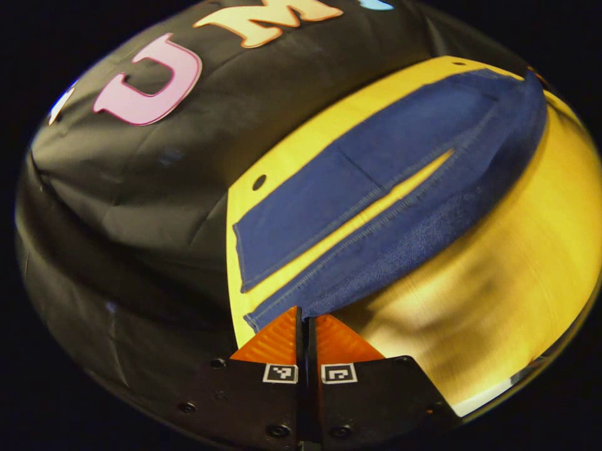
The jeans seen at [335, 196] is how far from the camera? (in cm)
29.6
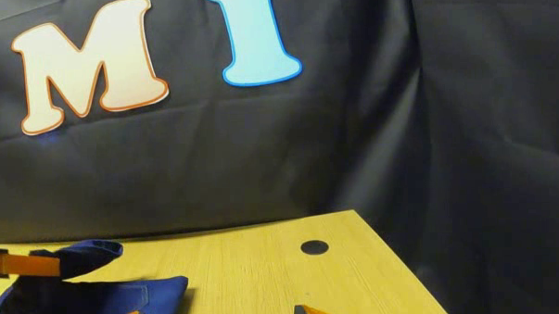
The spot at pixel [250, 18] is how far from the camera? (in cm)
59.2
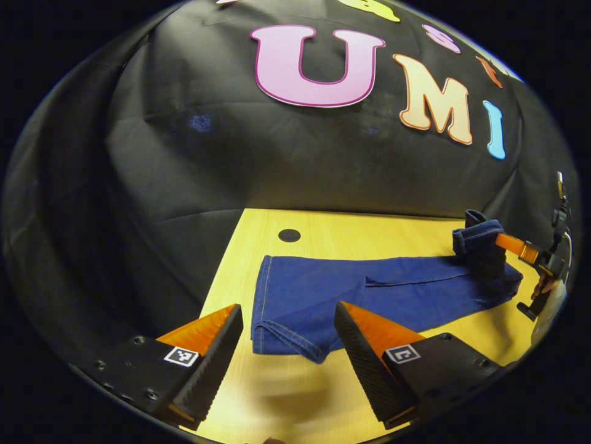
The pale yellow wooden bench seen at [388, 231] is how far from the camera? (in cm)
51.0
